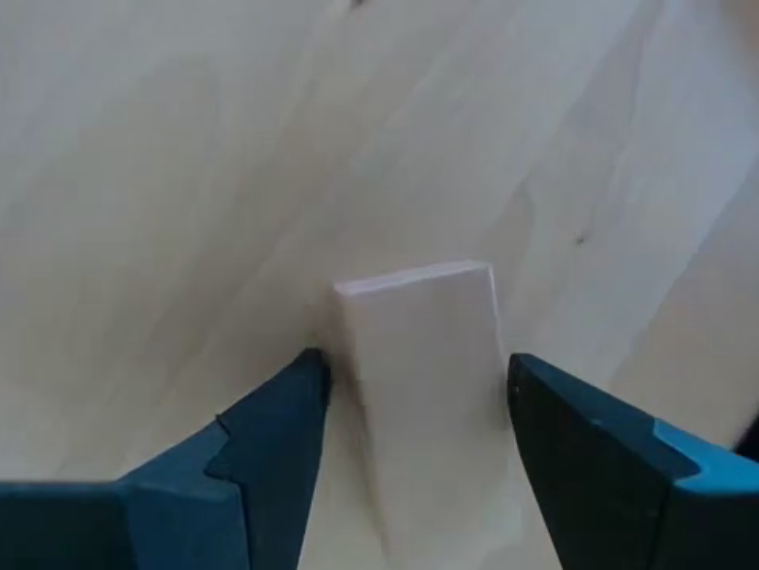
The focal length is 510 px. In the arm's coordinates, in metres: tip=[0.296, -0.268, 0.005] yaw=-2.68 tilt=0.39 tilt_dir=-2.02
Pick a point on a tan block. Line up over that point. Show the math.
Tan block: at (422, 380)
Spot straight below the gripper: (407, 380)
Gap right in the picture ≈ 0.000 m
Gap up in the picture ≈ 0.002 m
Picture right, in the arm's axes = (cos(yaw), sin(yaw)) = (cos(-2.68), sin(-2.68)) = (-0.895, -0.445)
Picture up, in the arm's axes = (-sin(yaw), cos(yaw)) = (0.445, -0.895)
Move = gap right * picture right + gap up * picture up = 0.000 * (-0.895, -0.445) + 0.002 * (0.445, -0.895) = (0.001, -0.002) m
Goal = tip + move = (0.296, -0.268) + (0.001, -0.002) = (0.297, -0.270) m
Distance to move = sqrt(0.001^2 + (-0.002)^2) = 0.002 m
Lined up before moving (within 0.02 m)? 0.002 < 0.02, so yes
